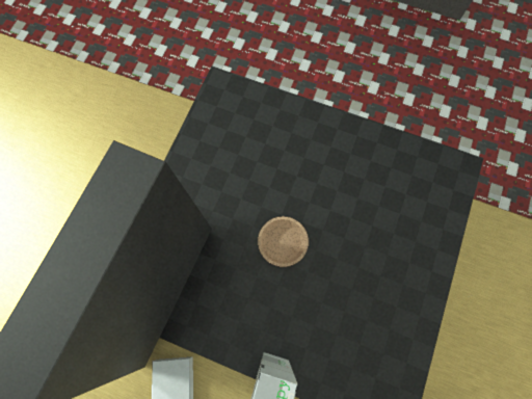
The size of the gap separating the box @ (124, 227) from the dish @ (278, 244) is 0.067 meters.
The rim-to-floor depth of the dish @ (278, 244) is 0.012 meters.
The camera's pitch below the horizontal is 74 degrees.
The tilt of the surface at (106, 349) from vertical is 0 degrees.
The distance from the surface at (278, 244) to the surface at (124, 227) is 0.276 meters.
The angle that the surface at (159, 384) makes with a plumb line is 90 degrees.
